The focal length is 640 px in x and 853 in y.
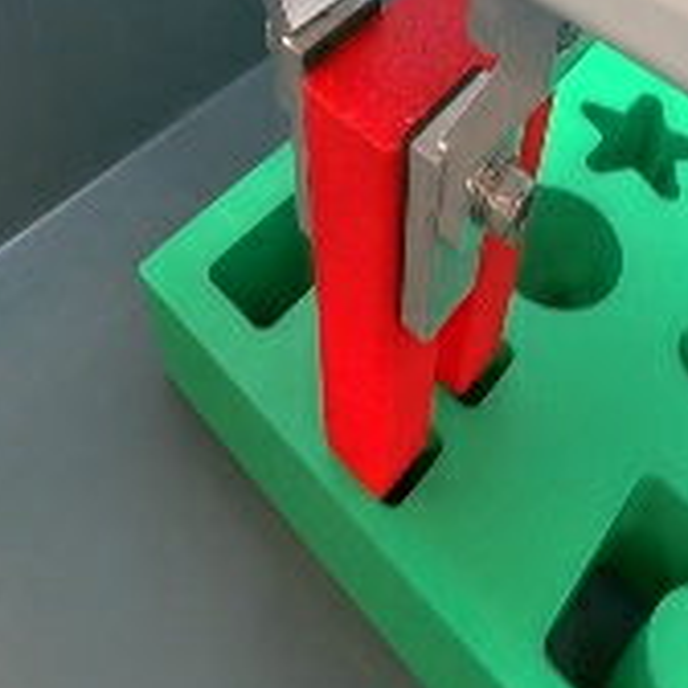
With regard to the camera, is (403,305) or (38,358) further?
(38,358)

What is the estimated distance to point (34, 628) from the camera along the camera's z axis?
8.89 inches

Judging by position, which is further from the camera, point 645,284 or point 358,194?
point 645,284

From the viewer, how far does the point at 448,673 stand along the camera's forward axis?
191 mm

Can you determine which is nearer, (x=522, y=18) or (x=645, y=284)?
(x=522, y=18)

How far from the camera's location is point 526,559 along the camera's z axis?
18.5cm

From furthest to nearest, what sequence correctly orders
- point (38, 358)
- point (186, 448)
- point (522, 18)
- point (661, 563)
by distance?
point (38, 358) → point (186, 448) → point (661, 563) → point (522, 18)

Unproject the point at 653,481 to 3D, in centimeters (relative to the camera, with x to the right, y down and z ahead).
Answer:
(9.8, 3.3, 19.9)

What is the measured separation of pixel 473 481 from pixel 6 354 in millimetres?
215

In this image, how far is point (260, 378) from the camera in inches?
8.56

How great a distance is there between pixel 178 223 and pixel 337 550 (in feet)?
0.564

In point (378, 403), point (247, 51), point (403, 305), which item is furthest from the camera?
point (247, 51)

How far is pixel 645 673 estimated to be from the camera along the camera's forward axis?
173 millimetres

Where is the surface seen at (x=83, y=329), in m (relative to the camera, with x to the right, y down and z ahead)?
(-0.119, -0.005, 0.295)

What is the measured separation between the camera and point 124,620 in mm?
227

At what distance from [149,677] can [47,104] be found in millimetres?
216

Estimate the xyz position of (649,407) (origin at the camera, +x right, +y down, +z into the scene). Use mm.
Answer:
(101, 16, 210)

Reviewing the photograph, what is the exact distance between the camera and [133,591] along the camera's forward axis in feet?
0.762

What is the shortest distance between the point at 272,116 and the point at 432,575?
250mm

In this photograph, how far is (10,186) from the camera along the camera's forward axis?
31.6cm

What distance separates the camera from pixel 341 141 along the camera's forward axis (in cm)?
12.4

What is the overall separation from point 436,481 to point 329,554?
0.158 ft

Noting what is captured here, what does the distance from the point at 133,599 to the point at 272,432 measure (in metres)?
0.075
